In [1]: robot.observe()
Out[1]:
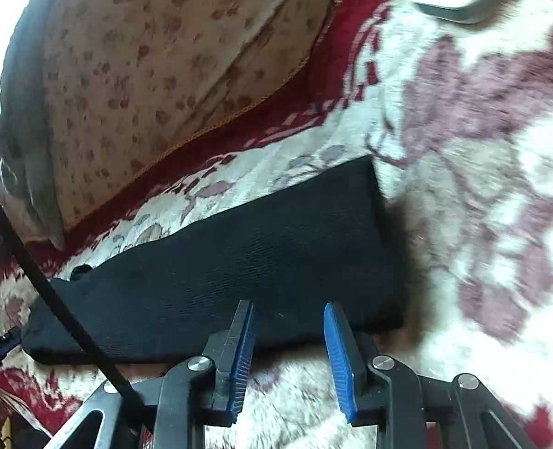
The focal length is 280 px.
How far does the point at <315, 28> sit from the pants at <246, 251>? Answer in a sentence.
The Euclidean distance from the pants at <246, 251> to the point at <315, 28> measures 0.34 m.
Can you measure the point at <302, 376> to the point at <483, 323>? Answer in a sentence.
Measured point to point, the point at <302, 376> and the point at <483, 323> are 0.10 m apart.
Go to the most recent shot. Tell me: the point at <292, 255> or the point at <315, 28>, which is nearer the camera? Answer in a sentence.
The nearer to the camera, of the point at <292, 255> and the point at <315, 28>, is the point at <292, 255>.
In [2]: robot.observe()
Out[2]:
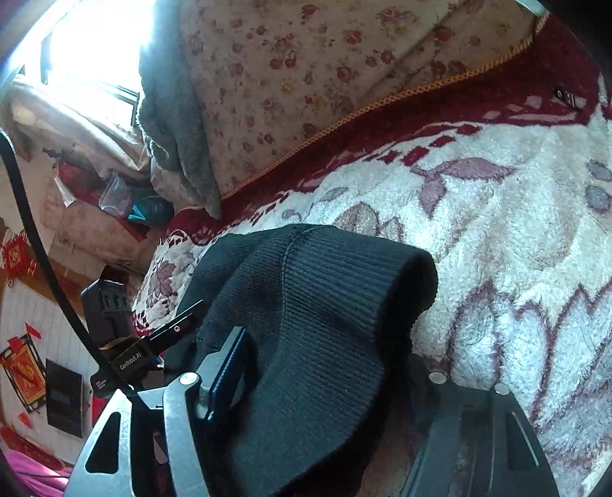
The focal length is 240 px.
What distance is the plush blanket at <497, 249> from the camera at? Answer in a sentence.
Looking through the camera, the plush blanket at <497, 249> is about 0.09 m away.
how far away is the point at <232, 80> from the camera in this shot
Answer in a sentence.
Along the camera's viewing axis, the point at <232, 80> is 0.33 m out.
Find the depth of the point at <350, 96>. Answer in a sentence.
From where the picture was taken, the point at <350, 96> is about 0.26 m away.
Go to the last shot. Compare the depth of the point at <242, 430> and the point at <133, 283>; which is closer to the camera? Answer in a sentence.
For the point at <242, 430> versus the point at <133, 283>, closer to the camera is the point at <242, 430>.
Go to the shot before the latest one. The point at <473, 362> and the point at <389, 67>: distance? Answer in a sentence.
From the point at <473, 362> to the point at <389, 67> it is 0.21 m.
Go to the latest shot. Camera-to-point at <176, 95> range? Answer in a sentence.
The camera is separated from the point at <176, 95> by 0.39 m.
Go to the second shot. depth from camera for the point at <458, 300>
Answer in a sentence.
Relative to the camera, the point at <458, 300> sits at a depth of 0.09 m.
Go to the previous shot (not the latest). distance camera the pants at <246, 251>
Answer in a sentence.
The pants at <246, 251> appear at a camera distance of 0.18 m.
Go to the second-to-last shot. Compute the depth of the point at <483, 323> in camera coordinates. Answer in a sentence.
The distance from the camera to the point at <483, 323> is 0.09 m.
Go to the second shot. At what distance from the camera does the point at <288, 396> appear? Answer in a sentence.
Along the camera's viewing axis, the point at <288, 396> is 0.07 m out.
